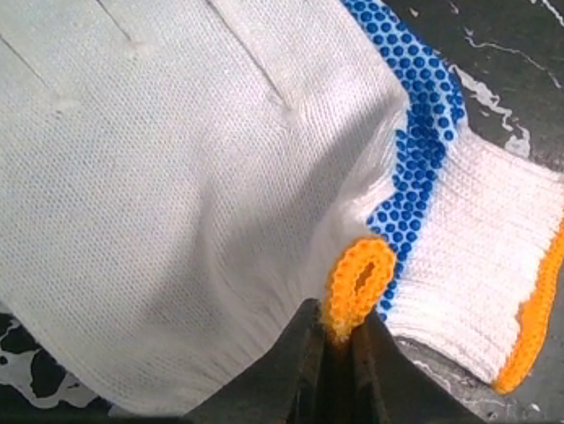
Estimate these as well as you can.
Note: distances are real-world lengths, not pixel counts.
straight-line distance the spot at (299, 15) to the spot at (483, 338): 4.4 inches
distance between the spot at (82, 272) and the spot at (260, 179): 2.3 inches
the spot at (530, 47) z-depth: 8.4 inches
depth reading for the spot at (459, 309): 7.5 inches
